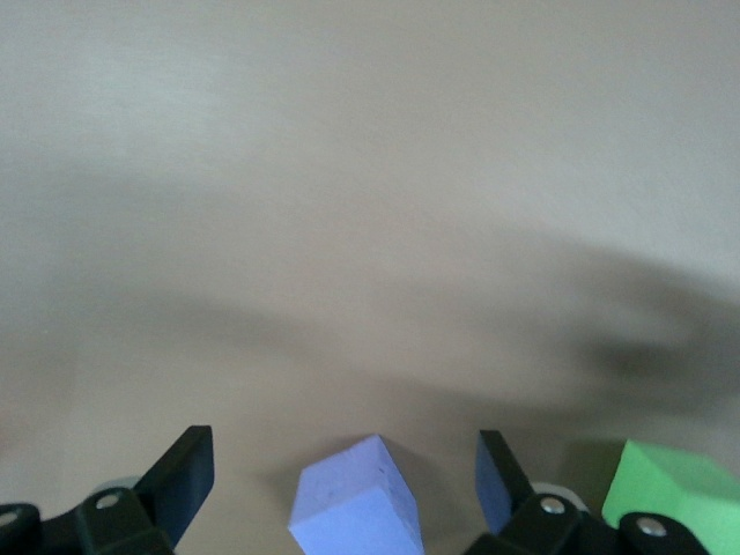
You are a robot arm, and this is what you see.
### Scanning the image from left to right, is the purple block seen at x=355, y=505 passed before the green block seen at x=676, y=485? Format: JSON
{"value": "yes"}

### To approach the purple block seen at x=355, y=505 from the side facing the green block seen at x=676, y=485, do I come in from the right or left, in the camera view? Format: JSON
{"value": "right"}

